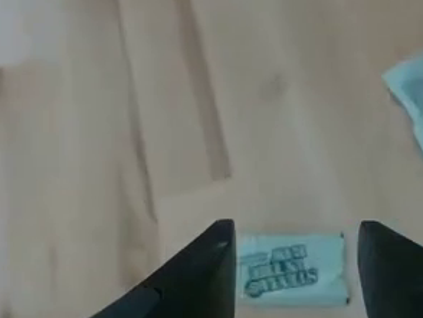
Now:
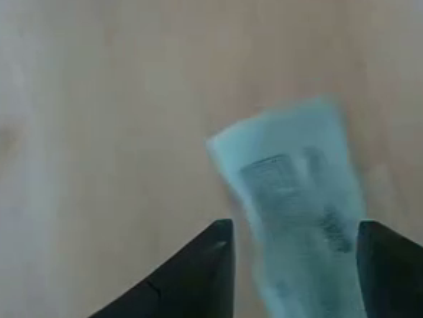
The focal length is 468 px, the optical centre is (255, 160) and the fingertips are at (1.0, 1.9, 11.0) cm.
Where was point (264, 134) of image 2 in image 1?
[409, 68]
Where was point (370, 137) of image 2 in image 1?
out of view
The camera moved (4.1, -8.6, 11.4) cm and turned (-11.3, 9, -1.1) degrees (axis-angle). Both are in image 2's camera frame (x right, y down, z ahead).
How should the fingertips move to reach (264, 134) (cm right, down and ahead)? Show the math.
Same point in image 1: (409, 68)
Lens distortion: small
Without the rotation = (409, 68) rotated by (11.3, -9, 1.1) degrees = (340, -25)
Shift in y = -25 - 134 = -159 px
Pixels from centre = -25 - 160 = -185 px
Depth = (focal length · move down - pixels from centre · move ahead) / shift = (468 · (-8.6) - (-185) · 11.4) / (-159) = (-4024.8 - (-2109)) / (-159) = -1915.8 / (-159) = 12.0 cm
Right of the camera = (x - centre x) · depth / focal length = (264 - 255) · 12.0 / 468 = 0.2 cm
Down from the camera = (y - centre y) · depth / focal length = (134 - 160) · 12.0 / 468 = -0.7 cm
From the fingertips = (right, down, depth) - fingertips = (0.2, -0.7, 12.0) - (1.0, 1.9, 11.0) = (-0.8, -2.6, 1.0) cm
If I closed now, would that point be between the fingertips? no
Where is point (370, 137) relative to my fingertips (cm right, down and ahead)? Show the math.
Same point in image 1: out of view, so can't triangulate
Estimated depth ≈ 12.4 cm
Right of the camera = (x - centre x) · depth / focal length = (370 - 255) · 12.4 / 468 = 3.0 cm
Down from the camera = (y - centre y) · depth / focal length = (137 - 160) · 12.4 / 468 = -0.6 cm
From the fingertips = (right, down, depth) - fingertips = (3.0, -0.6, 12.4) - (1.0, 1.9, 11.0) = (2.0, -2.5, 1.4) cm
If I closed now, would that point be between the fingertips? no
